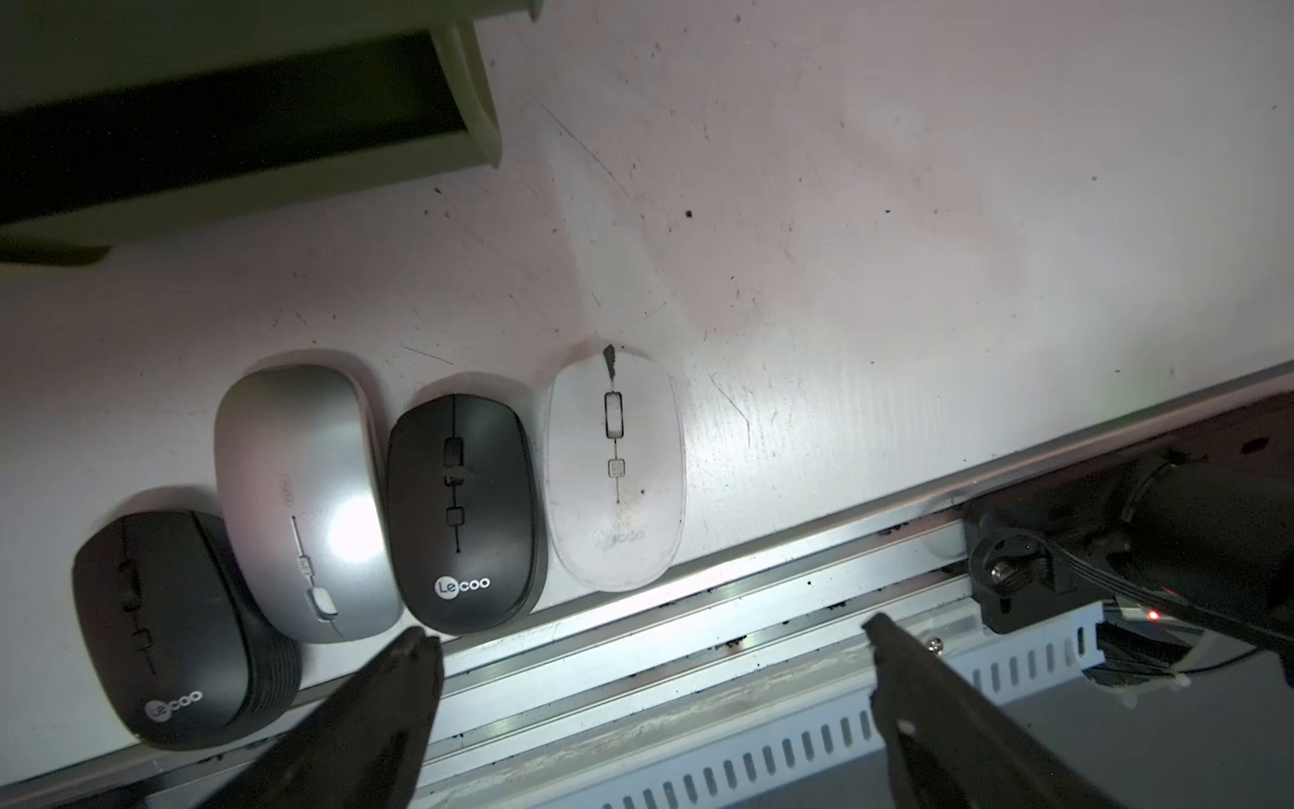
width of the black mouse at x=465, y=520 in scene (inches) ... 2
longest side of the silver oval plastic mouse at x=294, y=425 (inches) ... 4
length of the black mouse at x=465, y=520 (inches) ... 4
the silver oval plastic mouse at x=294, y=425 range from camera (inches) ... 7
